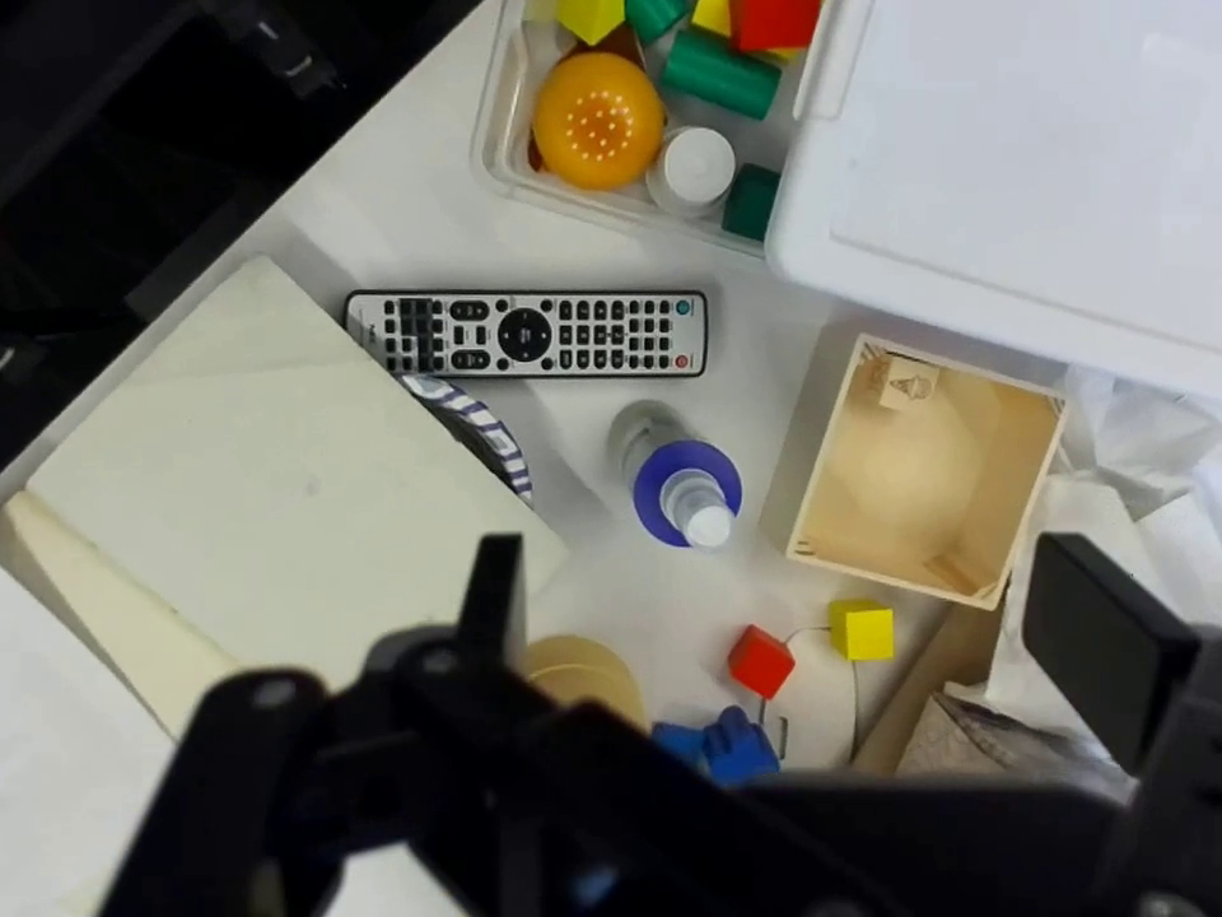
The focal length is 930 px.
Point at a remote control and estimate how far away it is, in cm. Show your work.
Position in the image: (480, 335)
Edges: (351, 334), (707, 334)
Apparent size = 707 - 351 = 356 px
Real size ~ 20.4 cm
Distance = focal length * real size / apparent size = 930 * 20.4 / 356 = 53.3 cm
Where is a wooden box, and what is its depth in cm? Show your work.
Position in the image: (922, 441)
Edges: (788, 435), (1031, 507)
Apparent size = sqrt((1031 - 788)**2 + (507 - 435)**2) = 253 px
Real size ~ 14.9 cm
Distance = focal length * real size / apparent size = 930 * 14.9 / 253 = 54.8 cm
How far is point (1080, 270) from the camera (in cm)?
46.5
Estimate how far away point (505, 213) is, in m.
0.535
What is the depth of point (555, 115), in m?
0.506
